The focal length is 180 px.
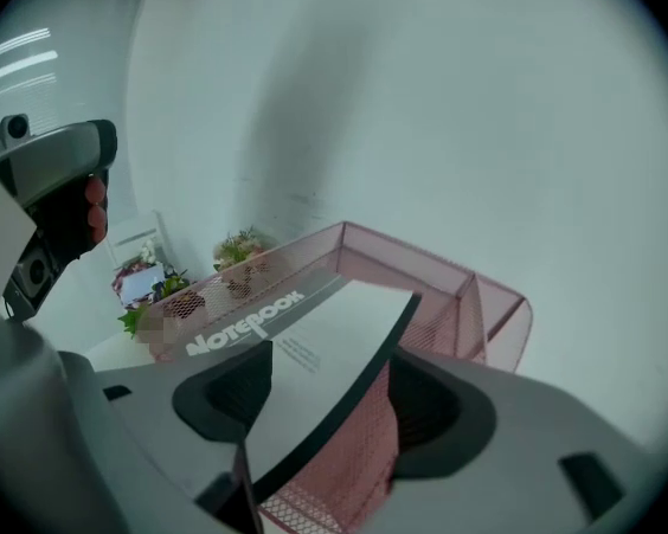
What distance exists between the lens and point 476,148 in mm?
167

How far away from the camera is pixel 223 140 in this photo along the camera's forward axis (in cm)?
38.5

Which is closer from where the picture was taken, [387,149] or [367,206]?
[387,149]

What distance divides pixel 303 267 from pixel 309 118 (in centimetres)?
26.4

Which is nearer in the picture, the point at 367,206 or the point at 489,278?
the point at 489,278

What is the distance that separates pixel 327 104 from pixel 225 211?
0.417 meters

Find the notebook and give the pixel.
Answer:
(325, 338)

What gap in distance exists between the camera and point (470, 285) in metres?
0.221

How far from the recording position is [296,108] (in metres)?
0.261

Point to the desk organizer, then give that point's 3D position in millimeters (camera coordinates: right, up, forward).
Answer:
[476,303], at (169, -45, 180)

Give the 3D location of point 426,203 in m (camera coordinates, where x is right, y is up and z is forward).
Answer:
(0.135, 0.091, 0.234)

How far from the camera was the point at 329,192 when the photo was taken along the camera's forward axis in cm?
30.8

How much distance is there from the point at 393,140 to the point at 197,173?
0.670 m

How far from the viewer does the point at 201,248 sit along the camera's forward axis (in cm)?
63.3

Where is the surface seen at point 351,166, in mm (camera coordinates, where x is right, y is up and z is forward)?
(29, 165, 268)

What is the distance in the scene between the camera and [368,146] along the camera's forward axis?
0.239 metres

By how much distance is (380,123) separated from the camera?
215 millimetres

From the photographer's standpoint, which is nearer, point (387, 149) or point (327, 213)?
point (387, 149)

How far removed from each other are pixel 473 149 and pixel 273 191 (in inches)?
14.75
